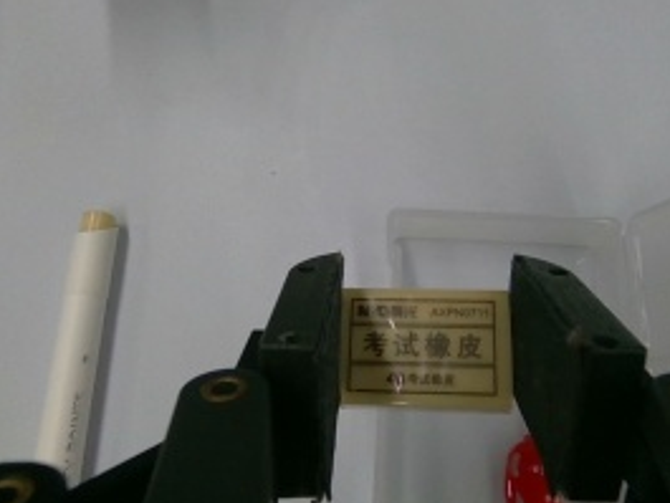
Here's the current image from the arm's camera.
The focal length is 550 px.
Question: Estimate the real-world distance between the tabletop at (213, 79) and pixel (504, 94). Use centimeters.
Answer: 11.0

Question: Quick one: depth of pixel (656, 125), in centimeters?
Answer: 19.3

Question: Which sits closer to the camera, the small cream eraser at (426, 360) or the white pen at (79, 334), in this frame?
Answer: small cream eraser

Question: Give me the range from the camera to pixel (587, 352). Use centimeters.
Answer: 6.5

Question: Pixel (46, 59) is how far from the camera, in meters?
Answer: 0.222

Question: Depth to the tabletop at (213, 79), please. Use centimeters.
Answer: 21.3

